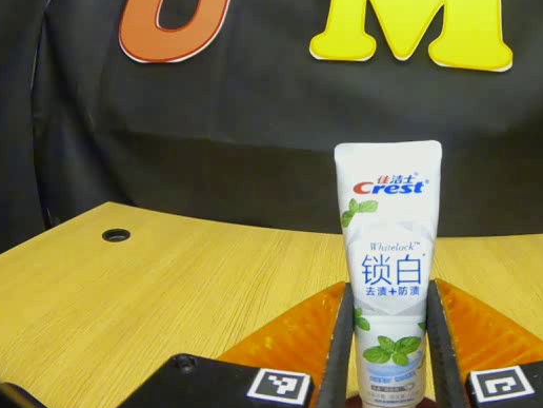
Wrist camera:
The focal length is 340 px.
Prompt: What is the distance between the camera and the point at (206,352)? (in centimetres)
Response: about 31.0 cm

Prompt: Distance of the point at (470,241) from the lens? (in centimetres)
Response: about 50.2 cm

Prompt: Estimate depth: the point at (283,327). (in centimetres)
Response: about 11.6 cm

